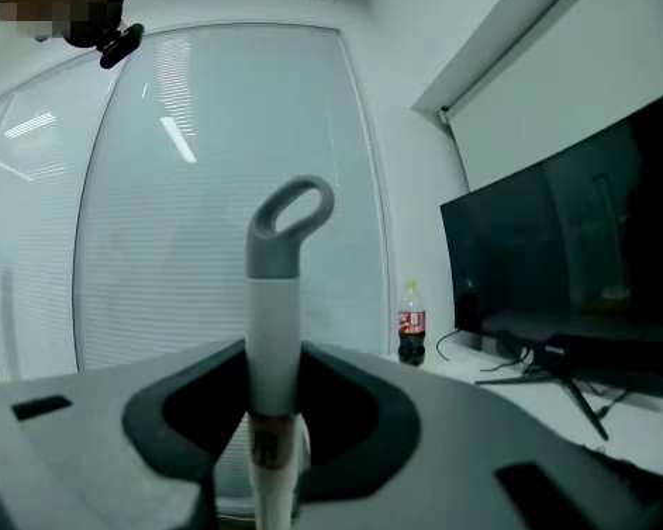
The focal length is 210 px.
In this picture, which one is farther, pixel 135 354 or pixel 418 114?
pixel 418 114

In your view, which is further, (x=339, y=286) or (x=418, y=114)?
(x=418, y=114)

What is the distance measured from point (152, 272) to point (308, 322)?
0.539m

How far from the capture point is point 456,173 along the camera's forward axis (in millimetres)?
864

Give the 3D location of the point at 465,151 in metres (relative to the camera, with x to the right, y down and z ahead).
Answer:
(0.583, -0.453, 0.783)

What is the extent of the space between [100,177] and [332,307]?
3.253ft

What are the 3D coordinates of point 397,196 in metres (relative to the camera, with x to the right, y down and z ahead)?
(0.251, -0.249, 0.768)

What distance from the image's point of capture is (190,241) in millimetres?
574

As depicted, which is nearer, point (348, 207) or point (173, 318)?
point (173, 318)

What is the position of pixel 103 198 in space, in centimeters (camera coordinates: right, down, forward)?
(-80.4, -22.2, 46.4)

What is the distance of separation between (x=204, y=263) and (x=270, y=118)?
1.930 ft

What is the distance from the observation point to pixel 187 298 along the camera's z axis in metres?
0.568

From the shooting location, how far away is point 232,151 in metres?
0.620

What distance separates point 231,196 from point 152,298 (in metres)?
0.432

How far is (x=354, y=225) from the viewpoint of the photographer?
0.739m

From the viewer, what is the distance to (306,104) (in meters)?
0.708

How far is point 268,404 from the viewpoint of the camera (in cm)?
8.1

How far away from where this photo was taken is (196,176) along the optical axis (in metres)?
0.581

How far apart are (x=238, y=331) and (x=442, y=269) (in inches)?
29.85

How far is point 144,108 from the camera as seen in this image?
1.650 feet

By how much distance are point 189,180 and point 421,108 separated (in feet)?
3.423
